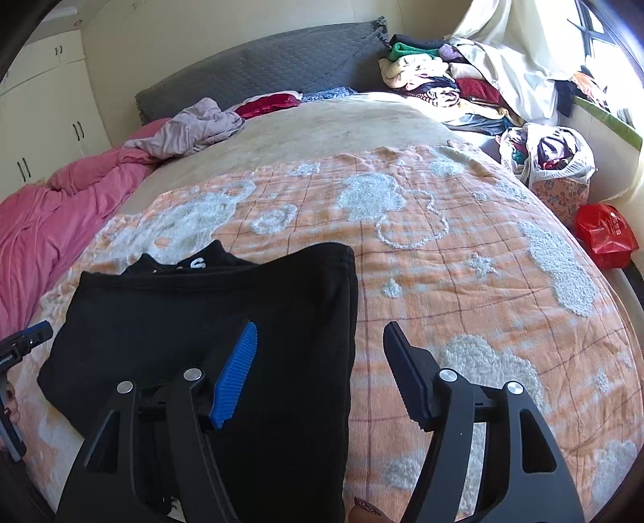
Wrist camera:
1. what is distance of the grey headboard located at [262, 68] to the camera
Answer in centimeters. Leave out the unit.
137.8
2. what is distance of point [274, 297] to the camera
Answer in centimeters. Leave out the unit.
20.2
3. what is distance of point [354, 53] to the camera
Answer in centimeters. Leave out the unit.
127.8
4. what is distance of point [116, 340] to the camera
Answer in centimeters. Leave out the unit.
18.8
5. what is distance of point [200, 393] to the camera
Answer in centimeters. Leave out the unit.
6.7
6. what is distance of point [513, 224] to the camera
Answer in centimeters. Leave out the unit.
23.1
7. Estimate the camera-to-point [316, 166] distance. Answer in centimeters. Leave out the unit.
45.0
